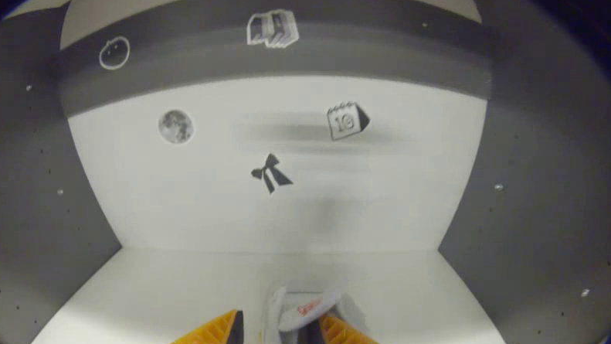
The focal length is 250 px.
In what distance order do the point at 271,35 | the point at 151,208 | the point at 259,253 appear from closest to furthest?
the point at 271,35 → the point at 151,208 → the point at 259,253

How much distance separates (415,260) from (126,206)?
1.348ft

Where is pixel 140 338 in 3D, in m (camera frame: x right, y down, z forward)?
(-0.155, 0.173, 0.141)

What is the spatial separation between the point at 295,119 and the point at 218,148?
8.5 cm

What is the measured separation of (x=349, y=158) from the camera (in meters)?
0.258

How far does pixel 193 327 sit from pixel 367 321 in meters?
0.175

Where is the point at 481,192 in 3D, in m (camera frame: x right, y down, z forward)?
(0.208, 0.013, 0.234)

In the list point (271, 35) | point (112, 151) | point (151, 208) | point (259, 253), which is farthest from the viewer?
point (259, 253)

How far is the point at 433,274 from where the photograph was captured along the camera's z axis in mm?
267

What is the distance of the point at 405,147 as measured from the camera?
0.253 meters

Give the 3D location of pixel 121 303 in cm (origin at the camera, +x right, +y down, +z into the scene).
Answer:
(-21.2, 16.2, 18.5)

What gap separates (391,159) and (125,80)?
30.5 cm

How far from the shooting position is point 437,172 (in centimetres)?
26.7

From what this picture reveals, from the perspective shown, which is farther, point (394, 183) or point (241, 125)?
point (394, 183)

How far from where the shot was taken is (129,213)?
0.887 feet

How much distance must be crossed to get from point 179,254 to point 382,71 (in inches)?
14.42

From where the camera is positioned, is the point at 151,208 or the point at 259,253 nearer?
the point at 151,208

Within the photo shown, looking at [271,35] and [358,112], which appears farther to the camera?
[358,112]

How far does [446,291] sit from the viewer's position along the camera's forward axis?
23.3 centimetres

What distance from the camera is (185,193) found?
10.43 inches

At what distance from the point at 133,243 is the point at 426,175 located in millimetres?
424

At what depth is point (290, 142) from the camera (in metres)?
0.248

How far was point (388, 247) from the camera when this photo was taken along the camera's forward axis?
318 mm
